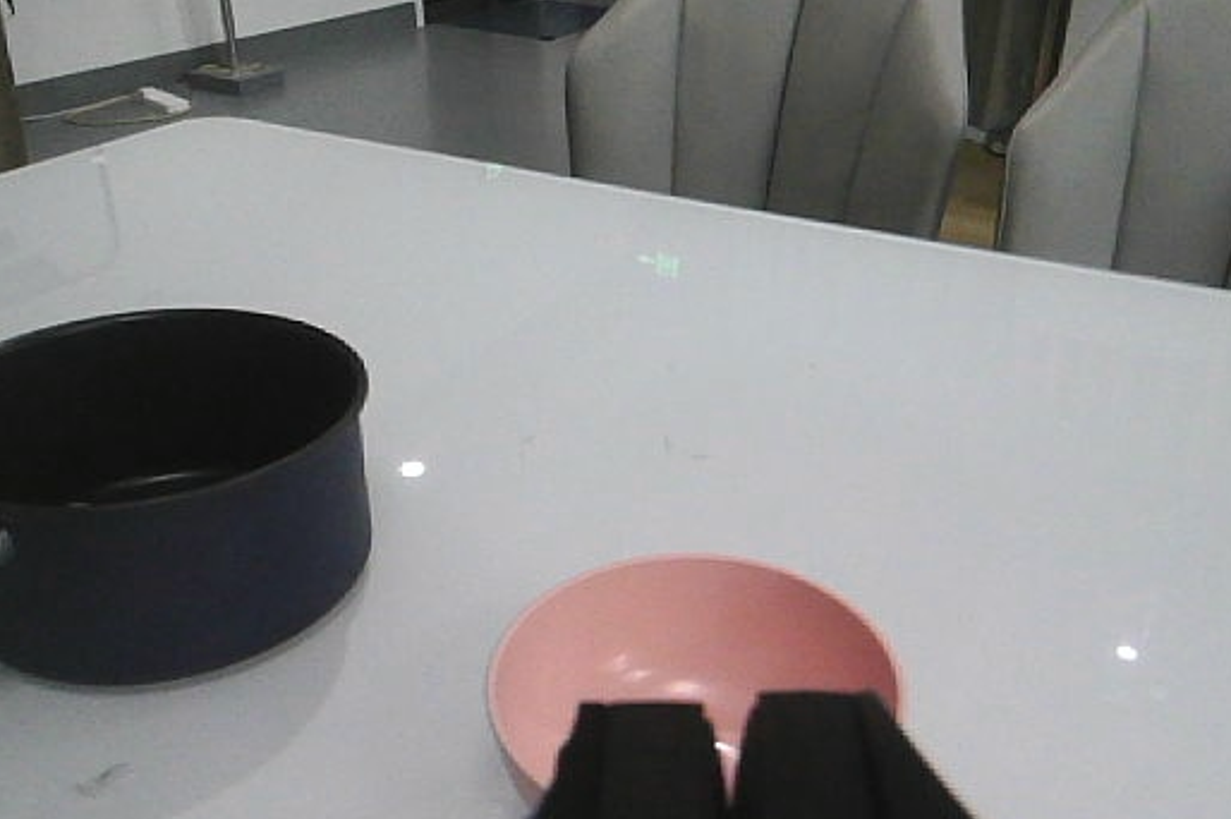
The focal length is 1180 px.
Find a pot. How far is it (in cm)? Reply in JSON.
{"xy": [111, 578], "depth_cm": 41.3}
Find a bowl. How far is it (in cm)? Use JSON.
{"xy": [712, 631], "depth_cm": 44.2}
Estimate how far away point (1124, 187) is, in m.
1.235
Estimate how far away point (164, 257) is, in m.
0.824
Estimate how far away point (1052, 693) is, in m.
0.468
